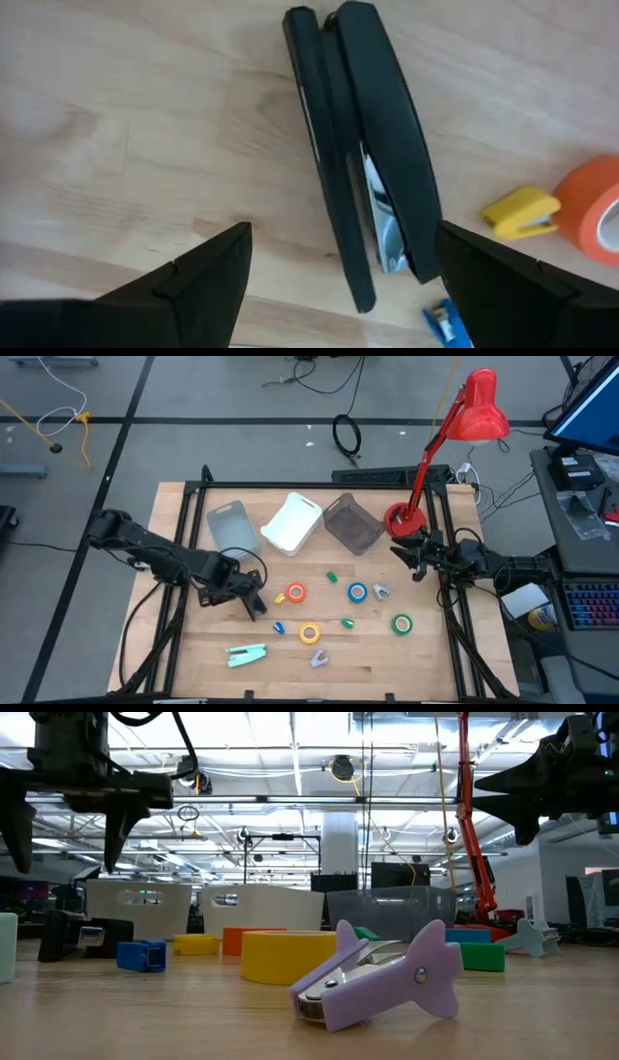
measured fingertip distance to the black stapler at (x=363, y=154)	54 millimetres
